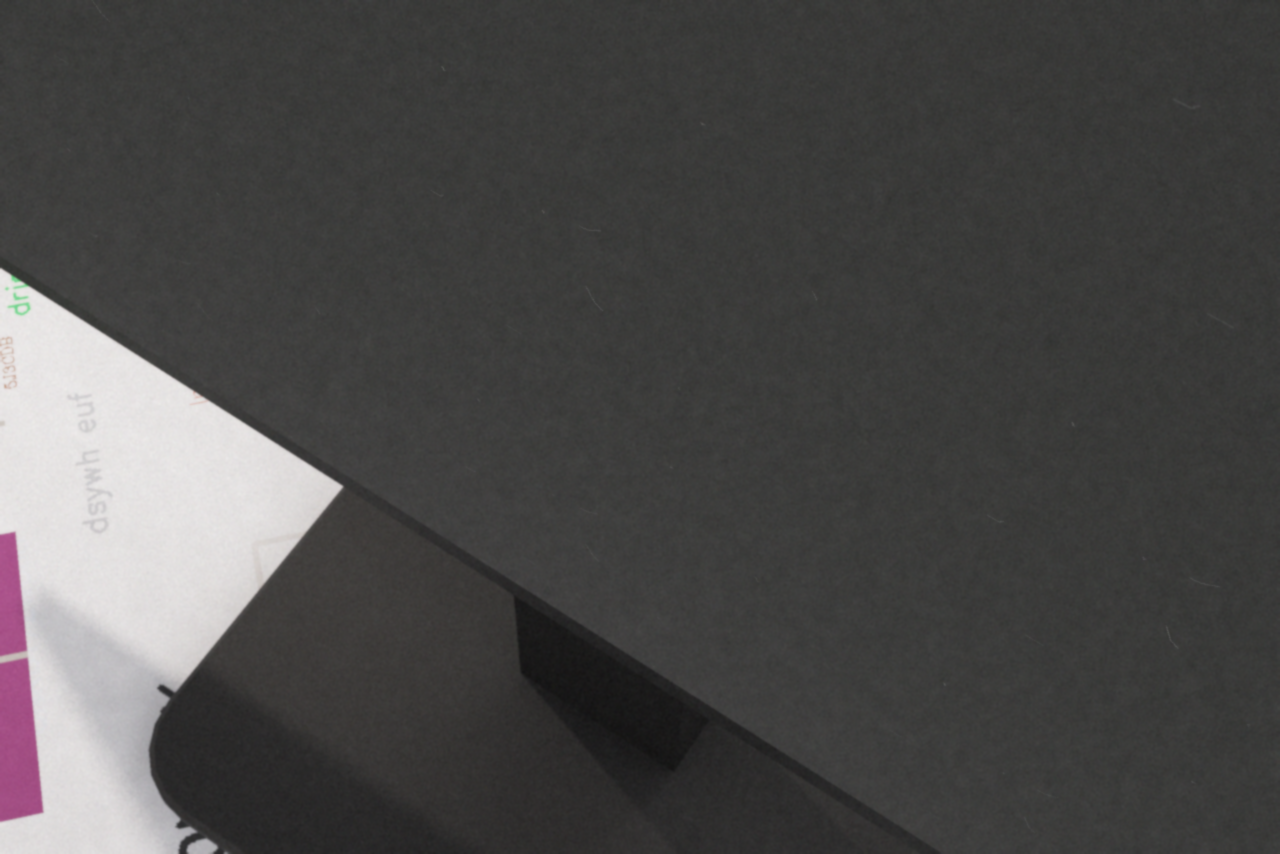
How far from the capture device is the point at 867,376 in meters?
0.300

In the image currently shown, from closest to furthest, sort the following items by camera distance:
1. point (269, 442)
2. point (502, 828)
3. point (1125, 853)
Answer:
1. point (1125, 853)
2. point (502, 828)
3. point (269, 442)

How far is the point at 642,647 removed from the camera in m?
0.464

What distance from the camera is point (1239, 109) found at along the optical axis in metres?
0.209

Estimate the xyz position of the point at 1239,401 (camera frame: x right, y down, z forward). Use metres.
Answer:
(0.077, -0.003, 0.249)

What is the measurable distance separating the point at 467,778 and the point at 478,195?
10.90 inches

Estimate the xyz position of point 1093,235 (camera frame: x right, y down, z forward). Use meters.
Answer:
(0.056, -0.024, 0.240)

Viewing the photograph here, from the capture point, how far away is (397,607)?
0.589 metres

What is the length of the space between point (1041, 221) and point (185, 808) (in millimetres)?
389

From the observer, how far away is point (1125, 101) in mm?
218

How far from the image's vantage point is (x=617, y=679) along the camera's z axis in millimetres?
530

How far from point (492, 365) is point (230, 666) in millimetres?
233

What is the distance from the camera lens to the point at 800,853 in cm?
55.8

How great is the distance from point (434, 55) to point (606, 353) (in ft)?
0.230

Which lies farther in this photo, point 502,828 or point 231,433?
point 231,433

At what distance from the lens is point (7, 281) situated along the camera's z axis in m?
0.649

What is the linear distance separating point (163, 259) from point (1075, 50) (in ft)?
0.919

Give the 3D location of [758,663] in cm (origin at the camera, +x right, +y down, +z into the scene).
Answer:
(2.6, 5.2, 42.6)

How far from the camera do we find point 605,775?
56.7cm

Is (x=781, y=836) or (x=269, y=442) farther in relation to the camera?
(x=269, y=442)

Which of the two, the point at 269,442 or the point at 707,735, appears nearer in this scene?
the point at 707,735

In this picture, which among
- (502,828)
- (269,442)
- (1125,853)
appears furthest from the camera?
(269,442)

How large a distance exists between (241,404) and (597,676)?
125 mm
